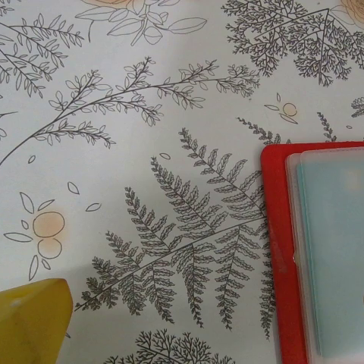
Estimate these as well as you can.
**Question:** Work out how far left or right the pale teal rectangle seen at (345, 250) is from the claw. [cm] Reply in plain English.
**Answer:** Seen from the wrist camera, the pale teal rectangle seen at (345, 250) is offset from the fingertips by 5.9 cm to the right.

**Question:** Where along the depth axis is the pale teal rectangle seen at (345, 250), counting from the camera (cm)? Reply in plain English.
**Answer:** The pale teal rectangle seen at (345, 250) is at a depth of 13.4 cm.

